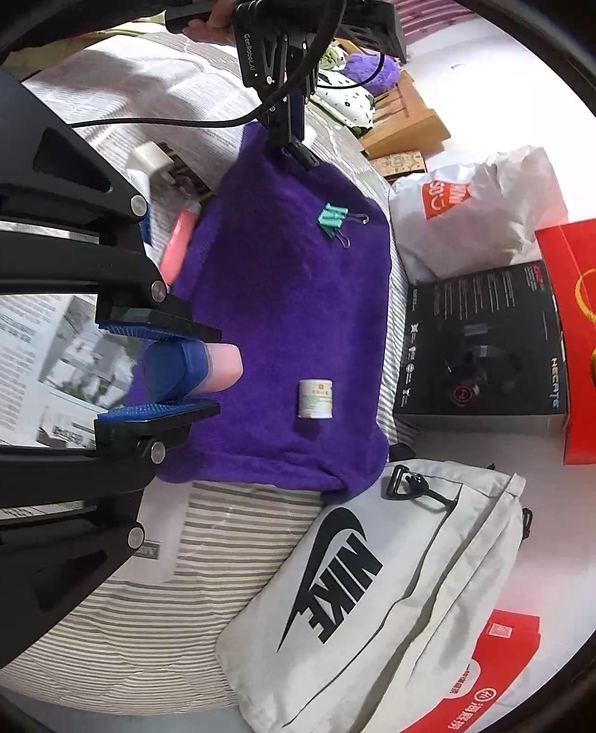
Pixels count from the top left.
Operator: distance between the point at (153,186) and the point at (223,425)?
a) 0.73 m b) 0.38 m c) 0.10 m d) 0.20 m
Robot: d
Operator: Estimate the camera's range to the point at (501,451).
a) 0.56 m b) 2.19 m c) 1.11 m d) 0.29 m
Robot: d
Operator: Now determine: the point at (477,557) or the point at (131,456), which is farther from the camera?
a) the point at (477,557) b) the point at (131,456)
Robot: a
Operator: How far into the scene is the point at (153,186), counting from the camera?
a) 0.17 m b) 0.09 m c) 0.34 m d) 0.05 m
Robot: a
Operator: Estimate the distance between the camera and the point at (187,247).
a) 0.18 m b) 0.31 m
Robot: a
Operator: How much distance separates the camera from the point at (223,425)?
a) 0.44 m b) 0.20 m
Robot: b
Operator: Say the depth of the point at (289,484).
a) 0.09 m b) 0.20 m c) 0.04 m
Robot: b
